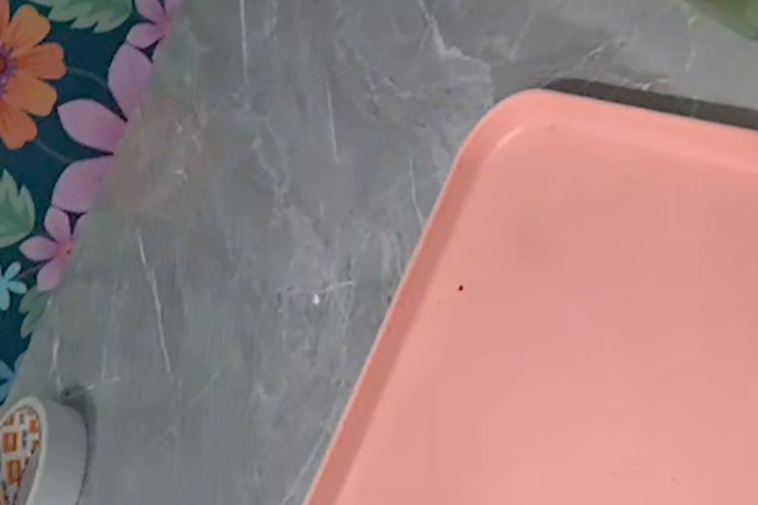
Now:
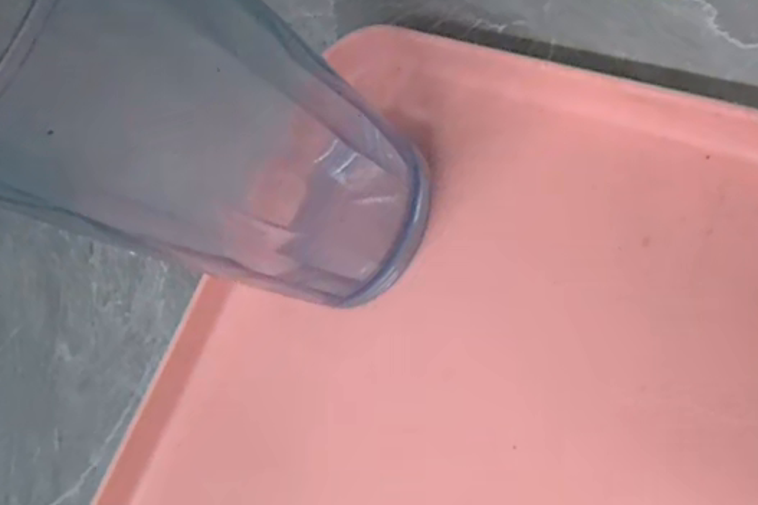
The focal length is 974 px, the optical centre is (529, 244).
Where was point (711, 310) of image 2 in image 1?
out of view
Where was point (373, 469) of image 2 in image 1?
[542, 499]
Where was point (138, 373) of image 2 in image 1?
[324, 412]
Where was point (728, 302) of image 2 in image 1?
out of view
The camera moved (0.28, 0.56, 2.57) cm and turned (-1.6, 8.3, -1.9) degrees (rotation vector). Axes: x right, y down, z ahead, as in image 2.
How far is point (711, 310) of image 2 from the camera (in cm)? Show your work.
Match in image 1: out of view, so can't triangulate
Depth by eye ≈ 25.2 cm
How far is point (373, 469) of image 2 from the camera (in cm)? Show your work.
Match in image 1: (542, 499)
Lens distortion: small, but non-square pixels can throw off triangulation
Depth by eye ≈ 29.2 cm
